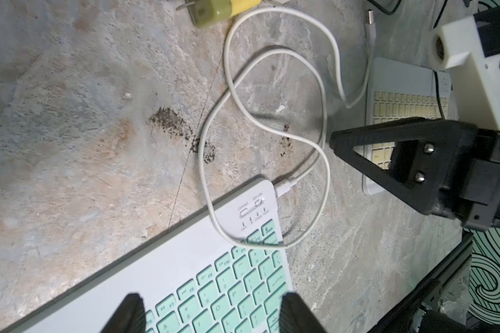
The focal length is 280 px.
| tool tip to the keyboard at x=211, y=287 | 12 cm |
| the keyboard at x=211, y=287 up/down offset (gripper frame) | 9 cm down |
